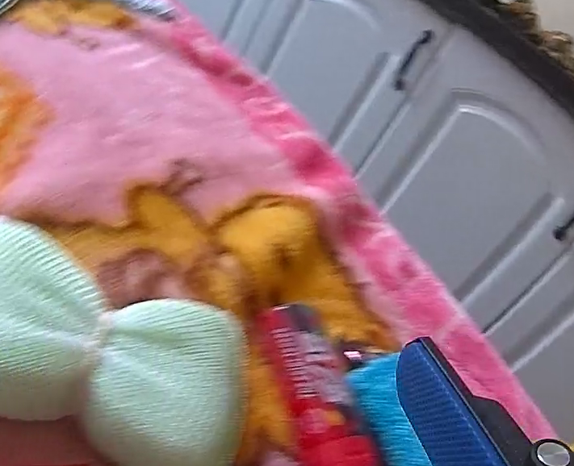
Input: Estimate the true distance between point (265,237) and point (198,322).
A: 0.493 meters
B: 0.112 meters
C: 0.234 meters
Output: B
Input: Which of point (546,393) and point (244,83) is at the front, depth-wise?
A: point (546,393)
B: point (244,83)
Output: B
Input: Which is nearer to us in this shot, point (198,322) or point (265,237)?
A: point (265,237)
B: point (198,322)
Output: B
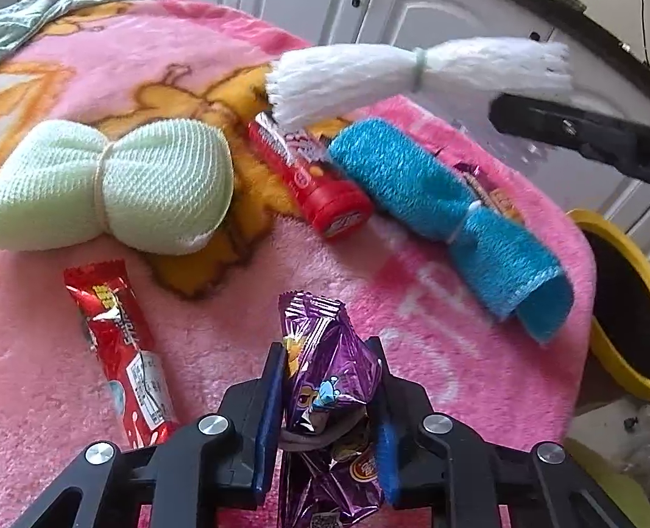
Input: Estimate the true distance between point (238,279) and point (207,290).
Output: 0.015 meters
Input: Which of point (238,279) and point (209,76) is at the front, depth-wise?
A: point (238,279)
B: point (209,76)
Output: A
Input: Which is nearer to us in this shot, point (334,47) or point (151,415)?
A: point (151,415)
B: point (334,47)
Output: A
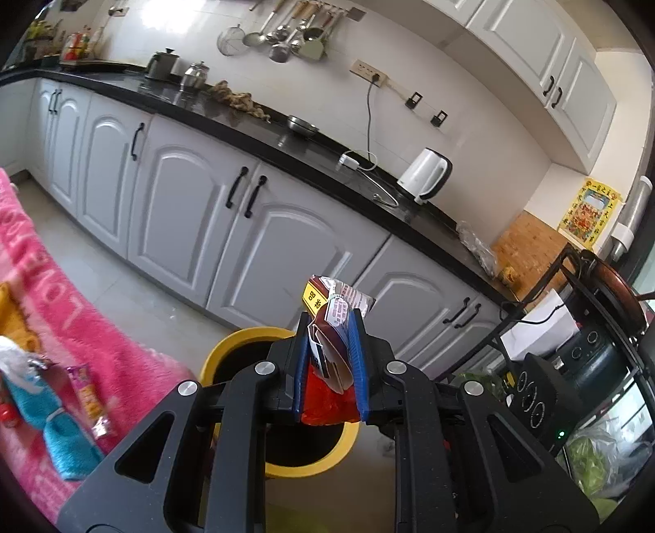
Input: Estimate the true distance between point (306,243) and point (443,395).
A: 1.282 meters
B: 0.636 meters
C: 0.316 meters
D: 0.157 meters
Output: B
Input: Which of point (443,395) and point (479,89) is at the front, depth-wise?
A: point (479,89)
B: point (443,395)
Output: B
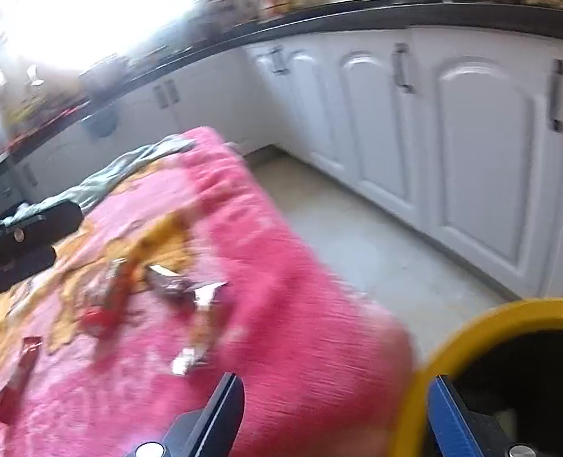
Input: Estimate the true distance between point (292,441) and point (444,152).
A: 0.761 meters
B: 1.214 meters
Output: A
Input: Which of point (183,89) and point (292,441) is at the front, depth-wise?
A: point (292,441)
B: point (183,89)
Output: A
